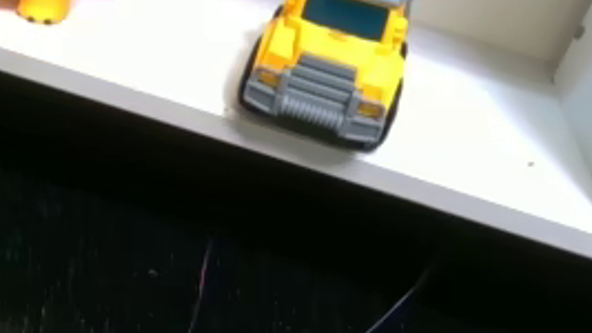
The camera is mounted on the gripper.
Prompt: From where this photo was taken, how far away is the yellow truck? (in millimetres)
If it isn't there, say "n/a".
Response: 286 millimeters

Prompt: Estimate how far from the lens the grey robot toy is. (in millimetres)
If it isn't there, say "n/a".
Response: n/a

